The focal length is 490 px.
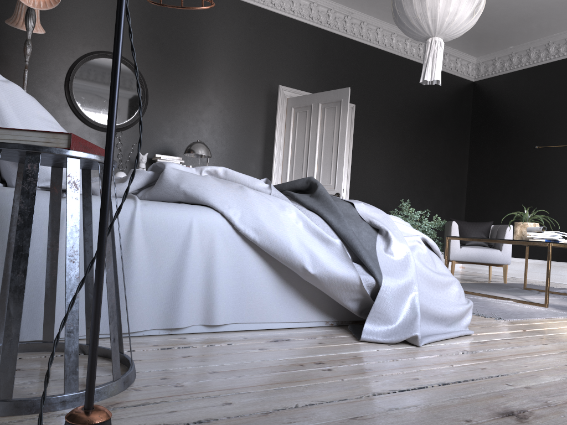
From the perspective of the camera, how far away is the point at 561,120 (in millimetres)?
7710

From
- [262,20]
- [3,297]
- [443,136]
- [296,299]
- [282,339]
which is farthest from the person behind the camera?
[443,136]

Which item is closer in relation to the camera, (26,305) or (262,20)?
(26,305)

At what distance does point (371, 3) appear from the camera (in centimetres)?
717

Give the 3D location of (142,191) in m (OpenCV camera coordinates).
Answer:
(-0.72, -0.16, 2.49)

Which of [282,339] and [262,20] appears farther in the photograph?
[262,20]

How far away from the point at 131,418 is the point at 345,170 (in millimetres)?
6614

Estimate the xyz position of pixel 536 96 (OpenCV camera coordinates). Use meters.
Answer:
(4.17, -2.07, 8.08)

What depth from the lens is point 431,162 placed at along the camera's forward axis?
858cm

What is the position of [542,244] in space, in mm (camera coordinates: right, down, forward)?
(2224, 194, 4219)

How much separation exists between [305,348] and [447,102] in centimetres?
774

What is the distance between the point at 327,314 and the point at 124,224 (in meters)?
1.16

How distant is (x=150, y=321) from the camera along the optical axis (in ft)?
6.88

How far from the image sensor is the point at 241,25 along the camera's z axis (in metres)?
6.57

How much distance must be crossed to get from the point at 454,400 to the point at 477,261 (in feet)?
18.0

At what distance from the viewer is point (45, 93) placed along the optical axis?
5.33 m

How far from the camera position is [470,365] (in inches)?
79.0

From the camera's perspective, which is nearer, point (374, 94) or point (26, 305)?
point (26, 305)

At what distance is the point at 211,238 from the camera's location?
2.23 m

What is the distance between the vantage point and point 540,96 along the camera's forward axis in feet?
26.3

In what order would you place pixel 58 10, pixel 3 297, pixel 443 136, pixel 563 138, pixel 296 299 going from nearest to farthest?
pixel 3 297, pixel 296 299, pixel 58 10, pixel 563 138, pixel 443 136

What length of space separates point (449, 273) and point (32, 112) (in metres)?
2.27

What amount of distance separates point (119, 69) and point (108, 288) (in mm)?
828
